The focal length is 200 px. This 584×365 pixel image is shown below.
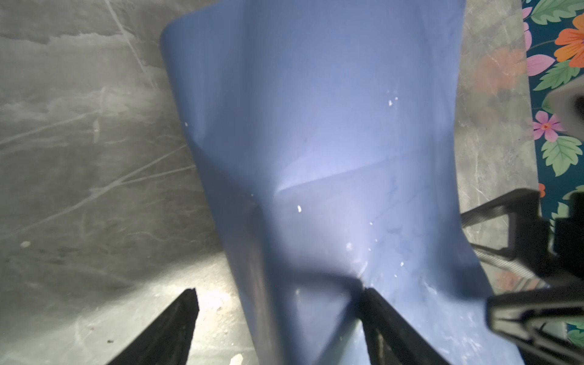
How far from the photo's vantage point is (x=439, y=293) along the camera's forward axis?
113mm

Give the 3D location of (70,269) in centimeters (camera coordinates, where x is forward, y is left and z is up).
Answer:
(10.7, 11.0, -4.2)

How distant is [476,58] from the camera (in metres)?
0.30

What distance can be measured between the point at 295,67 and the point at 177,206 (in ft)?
0.34

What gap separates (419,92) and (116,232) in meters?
0.17

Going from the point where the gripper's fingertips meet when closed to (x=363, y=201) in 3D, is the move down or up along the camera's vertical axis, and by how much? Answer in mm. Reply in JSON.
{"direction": "up", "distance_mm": 44}

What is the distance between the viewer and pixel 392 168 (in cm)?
9.0

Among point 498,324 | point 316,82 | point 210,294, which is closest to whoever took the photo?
point 316,82

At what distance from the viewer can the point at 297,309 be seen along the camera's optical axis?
7.7cm

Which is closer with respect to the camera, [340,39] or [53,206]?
[340,39]

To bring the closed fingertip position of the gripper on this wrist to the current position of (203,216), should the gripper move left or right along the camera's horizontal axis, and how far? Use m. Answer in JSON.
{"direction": "left", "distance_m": 0.050}

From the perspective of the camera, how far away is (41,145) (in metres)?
0.10

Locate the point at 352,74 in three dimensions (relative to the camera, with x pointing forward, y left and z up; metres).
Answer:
(0.077, -0.027, 0.039)

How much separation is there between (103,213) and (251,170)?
0.329 ft

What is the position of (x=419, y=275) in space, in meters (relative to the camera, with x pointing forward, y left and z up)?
(0.106, -0.073, -0.045)

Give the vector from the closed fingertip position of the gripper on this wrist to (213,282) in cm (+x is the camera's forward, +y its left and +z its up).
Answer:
(4.4, 4.5, -1.1)

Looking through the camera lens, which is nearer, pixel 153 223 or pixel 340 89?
pixel 340 89

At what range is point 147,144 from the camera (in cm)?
12.2

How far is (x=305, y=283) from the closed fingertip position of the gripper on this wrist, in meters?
0.03

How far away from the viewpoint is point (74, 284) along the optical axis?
108 millimetres

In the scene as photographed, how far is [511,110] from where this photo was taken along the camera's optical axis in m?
0.35

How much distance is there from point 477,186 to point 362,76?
13.56 inches

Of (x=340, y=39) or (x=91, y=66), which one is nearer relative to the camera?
(x=340, y=39)

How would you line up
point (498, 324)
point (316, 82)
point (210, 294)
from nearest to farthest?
point (316, 82) → point (498, 324) → point (210, 294)

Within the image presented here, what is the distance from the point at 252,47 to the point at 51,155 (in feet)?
0.38

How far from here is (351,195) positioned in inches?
3.16

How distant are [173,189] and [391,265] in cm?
12.7
